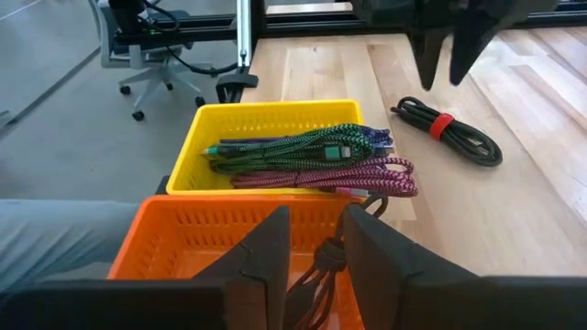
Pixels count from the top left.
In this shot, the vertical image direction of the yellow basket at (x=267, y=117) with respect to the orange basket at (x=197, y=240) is up.
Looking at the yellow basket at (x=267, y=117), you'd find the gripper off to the right in this shot.
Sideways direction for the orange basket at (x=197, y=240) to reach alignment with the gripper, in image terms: right.
